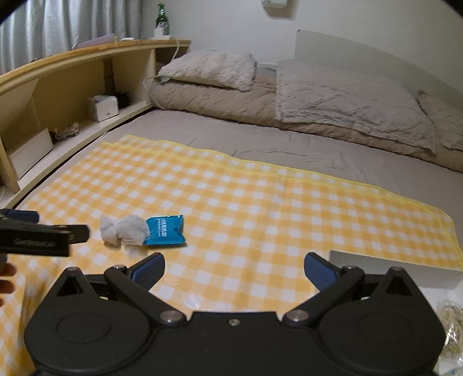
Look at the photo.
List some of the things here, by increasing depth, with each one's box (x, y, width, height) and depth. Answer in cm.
- crumpled white tissue: [100, 215, 50, 30]; 29.0 cm
- blue plastic packet: [144, 215, 41, 30]; 31.9 cm
- yellow checkered tablecloth: [0, 136, 463, 239]; 35.8 cm
- small white box: [88, 95, 31, 27]; 61.3 cm
- fluffy pillow: [276, 60, 160, 93]; 63.9 cm
- beige quilted blanket: [150, 69, 129, 58]; 70.9 cm
- fluffy pillow: [158, 51, 98, 41]; 72.2 cm

